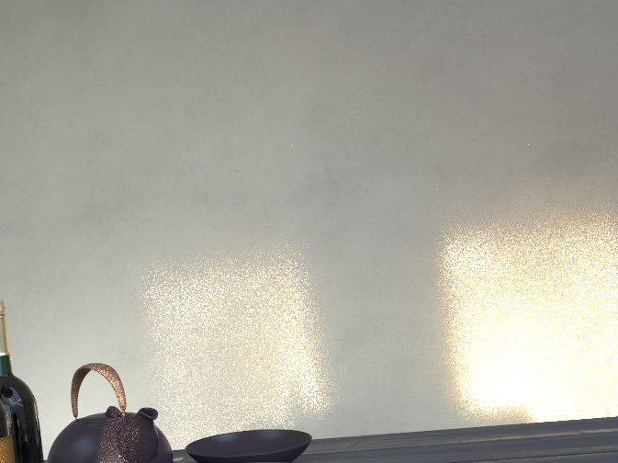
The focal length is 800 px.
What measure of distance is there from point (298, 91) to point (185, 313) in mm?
1428

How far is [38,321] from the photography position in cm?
457

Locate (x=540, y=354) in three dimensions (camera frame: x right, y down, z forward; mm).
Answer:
(1219, 668, 4607)

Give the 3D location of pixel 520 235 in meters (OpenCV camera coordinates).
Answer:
(1.12, 0.03, 4.64)

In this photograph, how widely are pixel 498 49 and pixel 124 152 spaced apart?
2.15 meters

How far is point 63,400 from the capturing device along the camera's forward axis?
454 cm

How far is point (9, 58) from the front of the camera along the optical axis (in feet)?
15.3

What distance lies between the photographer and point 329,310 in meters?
4.60

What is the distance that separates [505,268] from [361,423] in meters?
1.16

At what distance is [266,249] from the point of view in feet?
15.1

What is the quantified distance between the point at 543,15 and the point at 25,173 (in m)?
3.03

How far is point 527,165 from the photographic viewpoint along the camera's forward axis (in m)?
4.67

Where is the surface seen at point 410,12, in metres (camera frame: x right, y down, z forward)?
(0.56, -1.21, 4.71)

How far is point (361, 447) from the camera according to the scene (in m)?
1.56

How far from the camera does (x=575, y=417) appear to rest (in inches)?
181

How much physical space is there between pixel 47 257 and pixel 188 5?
5.56 feet

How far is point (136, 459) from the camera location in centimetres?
119

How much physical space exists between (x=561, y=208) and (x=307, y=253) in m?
1.37
